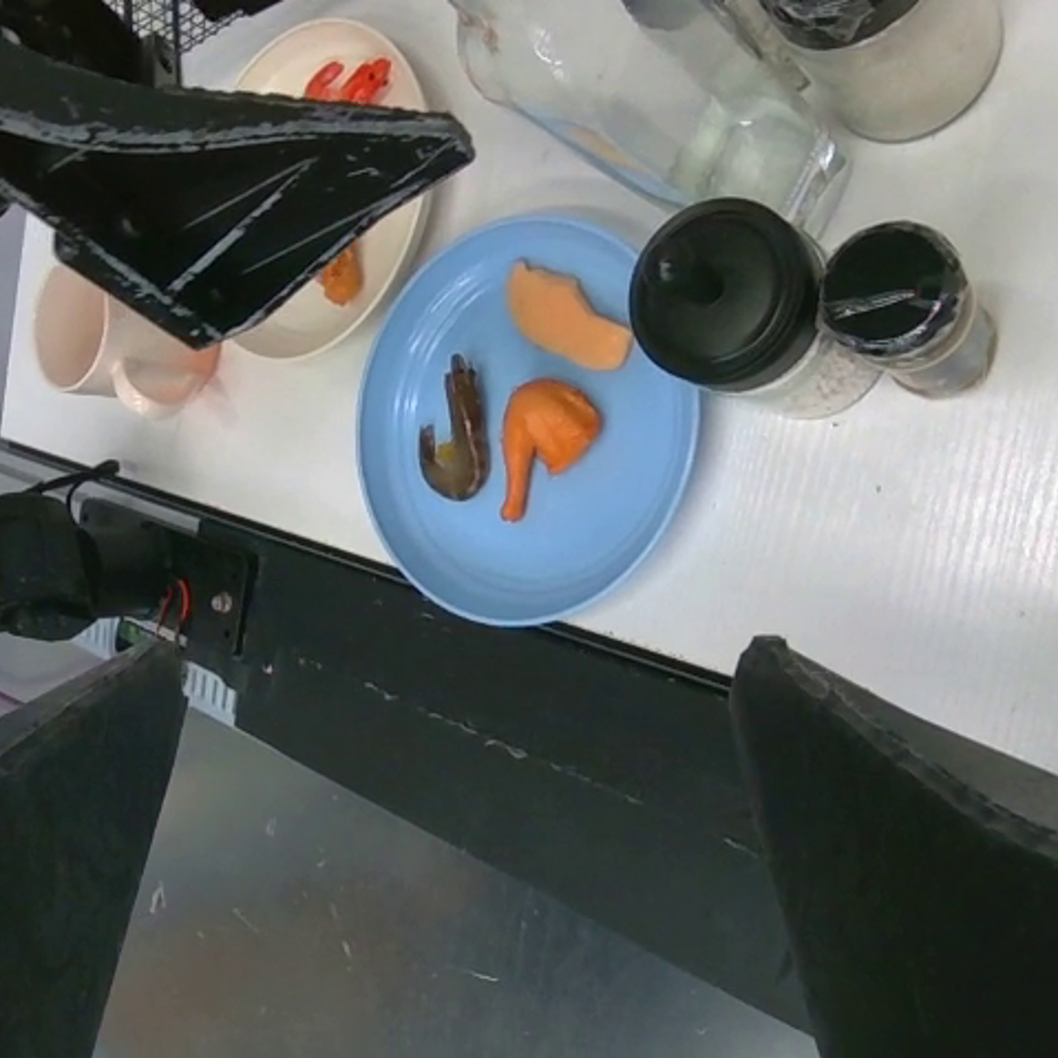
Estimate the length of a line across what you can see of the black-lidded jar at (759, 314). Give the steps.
Real span ≈ 5.6 cm
Edge pixels: (731, 393), (791, 225)
Span in the image = √((791 − 731)² + (393 − 225)²) = 178 px
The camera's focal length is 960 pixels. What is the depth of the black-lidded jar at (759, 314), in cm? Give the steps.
Distance from the camera = focal length × real span ÷ span in the image = 960 × 5.6 ÷ 178 = 30.2 cm
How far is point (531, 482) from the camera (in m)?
0.483
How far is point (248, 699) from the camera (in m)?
0.625
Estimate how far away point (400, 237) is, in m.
0.537
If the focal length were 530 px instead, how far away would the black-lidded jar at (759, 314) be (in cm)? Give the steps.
Distance from the camera = focal length × real span ÷ span in the image = 530 × 5.6 ÷ 178 = 16.7 cm
